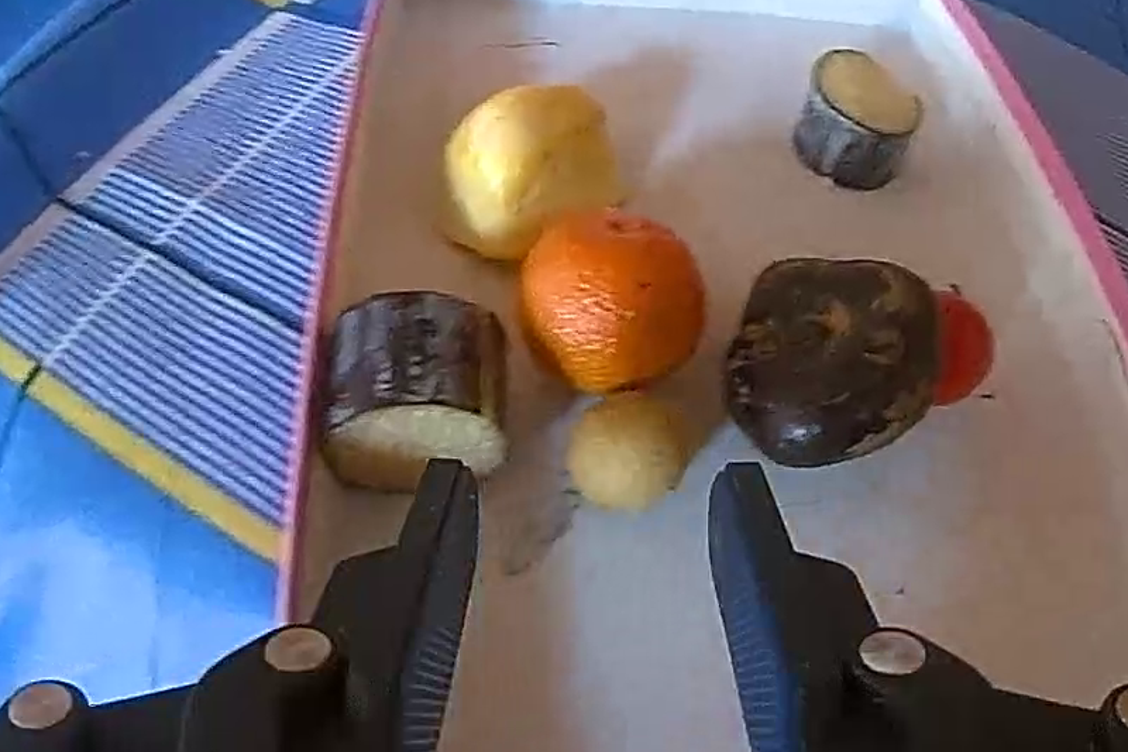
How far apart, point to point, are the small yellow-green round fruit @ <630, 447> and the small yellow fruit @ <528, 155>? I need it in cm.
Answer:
7.3 centimetres
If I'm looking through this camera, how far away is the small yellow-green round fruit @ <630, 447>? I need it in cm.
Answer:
15.8 centimetres
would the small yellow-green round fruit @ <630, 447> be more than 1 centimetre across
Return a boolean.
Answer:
true
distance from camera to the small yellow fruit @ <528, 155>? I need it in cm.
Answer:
19.6 centimetres
